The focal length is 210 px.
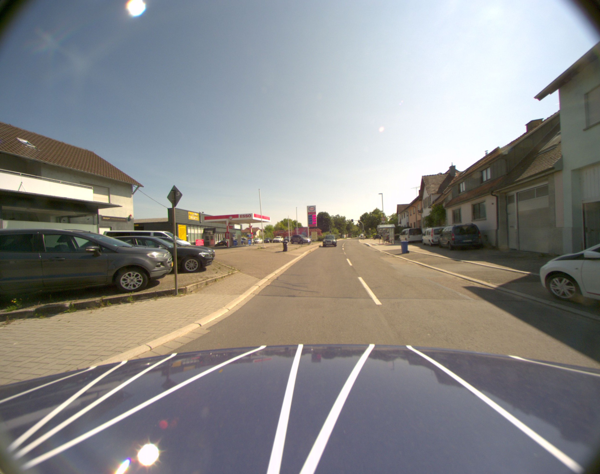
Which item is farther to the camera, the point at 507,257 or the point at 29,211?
the point at 29,211

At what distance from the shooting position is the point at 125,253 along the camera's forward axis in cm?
554

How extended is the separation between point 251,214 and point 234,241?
16.8 ft

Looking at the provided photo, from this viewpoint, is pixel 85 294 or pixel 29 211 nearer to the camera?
pixel 85 294

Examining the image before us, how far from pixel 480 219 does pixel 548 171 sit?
22.6ft

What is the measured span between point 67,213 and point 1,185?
7.99ft

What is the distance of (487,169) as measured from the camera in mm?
15514

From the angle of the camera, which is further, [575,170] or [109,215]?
[109,215]

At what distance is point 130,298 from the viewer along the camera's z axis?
202 inches

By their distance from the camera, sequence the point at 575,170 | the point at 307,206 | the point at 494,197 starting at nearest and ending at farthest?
the point at 575,170 < the point at 494,197 < the point at 307,206

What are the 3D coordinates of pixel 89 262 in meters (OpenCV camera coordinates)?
(-4.89, 0.53, 4.85)

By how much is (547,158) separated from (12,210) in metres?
27.9

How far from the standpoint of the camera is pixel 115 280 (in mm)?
5252

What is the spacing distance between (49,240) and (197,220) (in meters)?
34.0

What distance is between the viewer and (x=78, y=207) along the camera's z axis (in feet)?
40.1

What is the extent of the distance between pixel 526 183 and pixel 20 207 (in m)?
25.6

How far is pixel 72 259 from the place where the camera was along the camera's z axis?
4737 mm

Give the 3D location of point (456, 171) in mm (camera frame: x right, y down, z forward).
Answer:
(20816, -9096, 28320)

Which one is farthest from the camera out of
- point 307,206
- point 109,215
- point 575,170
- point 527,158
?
point 307,206

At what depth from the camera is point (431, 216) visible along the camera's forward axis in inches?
1036

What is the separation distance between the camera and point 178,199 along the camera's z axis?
5157 millimetres

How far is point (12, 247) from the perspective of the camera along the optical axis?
5156mm

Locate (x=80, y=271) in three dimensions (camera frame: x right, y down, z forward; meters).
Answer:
(-4.96, 0.73, 4.73)
